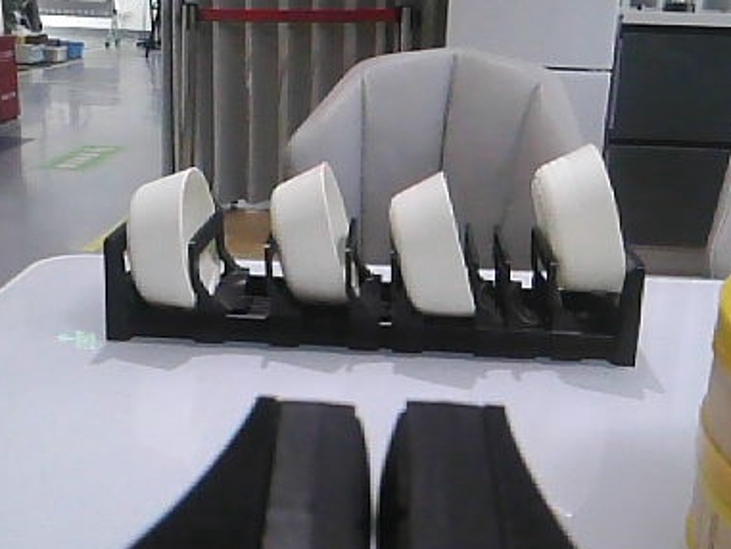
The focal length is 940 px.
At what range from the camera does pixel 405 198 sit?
71.2cm

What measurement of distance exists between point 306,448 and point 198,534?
0.063 feet

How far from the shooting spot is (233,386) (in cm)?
64.6

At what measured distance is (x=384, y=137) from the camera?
5.123ft

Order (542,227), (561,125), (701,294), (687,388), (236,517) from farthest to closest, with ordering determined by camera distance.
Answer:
(561,125)
(701,294)
(542,227)
(687,388)
(236,517)

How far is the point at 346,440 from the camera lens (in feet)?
0.36

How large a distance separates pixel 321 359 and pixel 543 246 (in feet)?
0.64

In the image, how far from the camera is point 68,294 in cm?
80.9

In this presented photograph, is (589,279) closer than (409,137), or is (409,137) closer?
(589,279)

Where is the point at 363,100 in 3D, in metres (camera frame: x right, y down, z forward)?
(-0.003, -0.288, 1.554)

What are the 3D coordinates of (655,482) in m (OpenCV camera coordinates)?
(0.166, 0.119, 0.543)

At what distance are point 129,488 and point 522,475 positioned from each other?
0.45 metres

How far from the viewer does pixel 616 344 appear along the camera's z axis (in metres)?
0.70

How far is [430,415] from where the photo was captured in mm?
114

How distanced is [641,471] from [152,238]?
0.38 m

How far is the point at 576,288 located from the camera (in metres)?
0.72

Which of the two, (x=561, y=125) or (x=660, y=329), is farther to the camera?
(x=561, y=125)

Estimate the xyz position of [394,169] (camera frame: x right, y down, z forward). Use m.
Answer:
(0.048, -0.175, 1.567)

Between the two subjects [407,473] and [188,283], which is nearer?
[407,473]

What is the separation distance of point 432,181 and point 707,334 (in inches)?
10.43

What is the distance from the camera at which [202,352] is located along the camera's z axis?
702 mm

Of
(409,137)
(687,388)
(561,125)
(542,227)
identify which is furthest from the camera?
(409,137)

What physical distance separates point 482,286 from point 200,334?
0.24 metres
